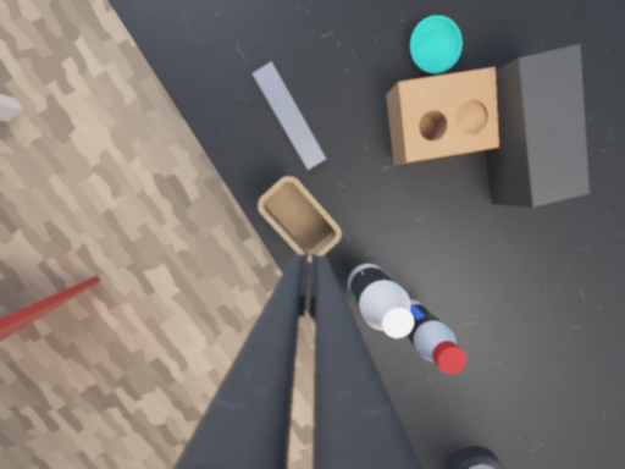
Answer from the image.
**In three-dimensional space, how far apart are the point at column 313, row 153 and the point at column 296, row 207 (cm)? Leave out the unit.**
6.9

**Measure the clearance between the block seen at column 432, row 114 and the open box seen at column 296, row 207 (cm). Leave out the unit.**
10.6

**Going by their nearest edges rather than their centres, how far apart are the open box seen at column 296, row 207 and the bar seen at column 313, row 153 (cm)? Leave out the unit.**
1.9

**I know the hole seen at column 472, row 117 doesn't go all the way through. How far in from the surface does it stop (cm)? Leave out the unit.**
0.5

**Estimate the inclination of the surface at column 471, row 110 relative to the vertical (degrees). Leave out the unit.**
89

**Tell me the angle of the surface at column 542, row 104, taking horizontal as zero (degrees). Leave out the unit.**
0

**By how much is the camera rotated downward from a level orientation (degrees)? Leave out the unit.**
80

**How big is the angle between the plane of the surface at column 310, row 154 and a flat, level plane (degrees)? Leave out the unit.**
0

